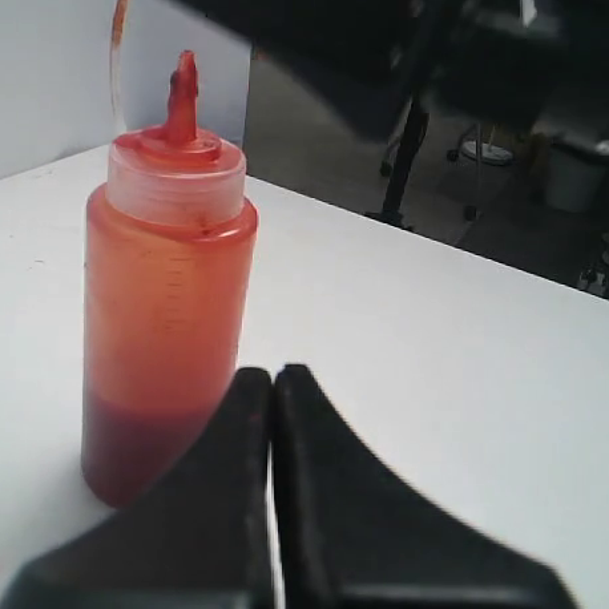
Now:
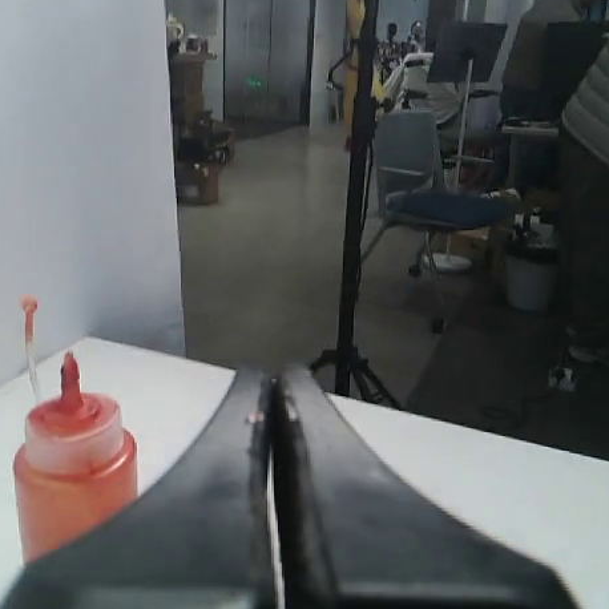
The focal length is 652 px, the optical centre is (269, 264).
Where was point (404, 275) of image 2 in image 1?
[441, 159]
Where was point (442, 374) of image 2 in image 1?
hidden
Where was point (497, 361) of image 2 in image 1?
[526, 256]
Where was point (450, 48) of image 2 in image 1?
out of view
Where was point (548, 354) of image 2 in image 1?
[579, 257]
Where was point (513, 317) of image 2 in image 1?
[548, 216]
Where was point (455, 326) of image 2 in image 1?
[487, 216]
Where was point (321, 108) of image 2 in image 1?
out of view
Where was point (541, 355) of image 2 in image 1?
[572, 258]
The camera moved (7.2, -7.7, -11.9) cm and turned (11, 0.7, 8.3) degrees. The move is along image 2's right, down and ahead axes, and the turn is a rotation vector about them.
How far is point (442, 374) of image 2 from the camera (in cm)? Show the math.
In image 1: hidden, so can't triangulate
Estimated depth ~ 276.7 cm
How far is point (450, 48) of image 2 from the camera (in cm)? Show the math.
In image 1: out of view, so can't triangulate
Estimated depth ~ 379.2 cm
